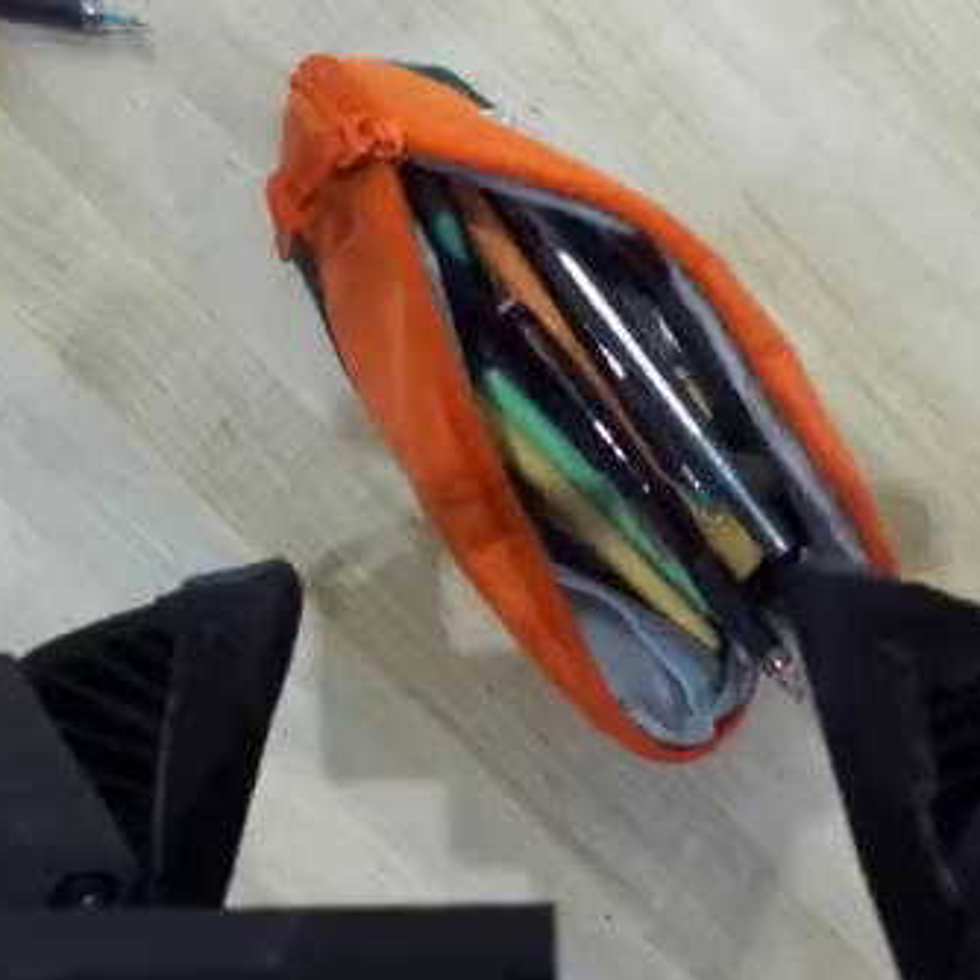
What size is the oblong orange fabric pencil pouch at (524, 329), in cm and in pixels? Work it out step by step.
Physical size: about 22.3 cm
Endpoints: (312, 59), (785, 661)
Size in the image = sqrt((785 - 312)^2 + (661 - 59)^2) = 766 px
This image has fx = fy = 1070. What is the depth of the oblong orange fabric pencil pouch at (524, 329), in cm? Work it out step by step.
Depth = focal length * physical size / size in the image = 1070 * 22.3 / 766 = 31.2 cm
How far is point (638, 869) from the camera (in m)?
0.37
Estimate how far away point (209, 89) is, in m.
0.36
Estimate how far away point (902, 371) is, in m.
0.37
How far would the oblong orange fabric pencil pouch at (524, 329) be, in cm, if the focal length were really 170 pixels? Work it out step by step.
Depth = focal length * physical size / size in the image = 170 * 22.3 / 766 = 4.9 cm
